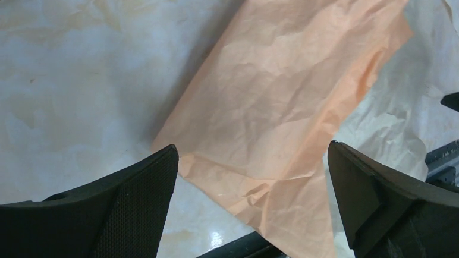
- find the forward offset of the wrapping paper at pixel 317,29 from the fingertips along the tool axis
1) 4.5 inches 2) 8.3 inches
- 1
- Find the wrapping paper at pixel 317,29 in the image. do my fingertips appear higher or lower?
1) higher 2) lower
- 2
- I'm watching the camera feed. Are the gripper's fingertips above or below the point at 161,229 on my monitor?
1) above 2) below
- 1
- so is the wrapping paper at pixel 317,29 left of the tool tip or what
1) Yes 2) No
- 2
